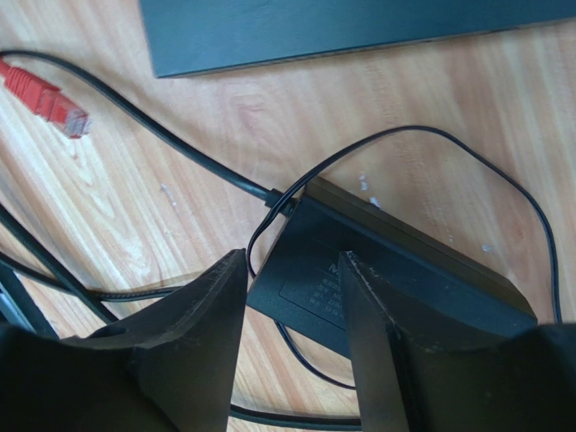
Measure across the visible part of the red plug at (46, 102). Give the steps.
True span: about 1.4 cm
Edge pixels: (38, 114), (57, 87)
Apparent span = sqrt((57 - 38)^2 + (114 - 87)^2) = 33 px
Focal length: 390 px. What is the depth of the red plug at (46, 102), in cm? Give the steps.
Distance = focal length * true span / apparent span = 390 * 1.4 / 33 = 16.5 cm
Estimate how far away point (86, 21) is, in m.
0.172
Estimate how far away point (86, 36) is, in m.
0.175
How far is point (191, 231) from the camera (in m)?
0.200
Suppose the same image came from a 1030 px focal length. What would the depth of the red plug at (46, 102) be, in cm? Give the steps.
Distance = focal length * true span / apparent span = 1030 * 1.4 / 33 = 43.7 cm
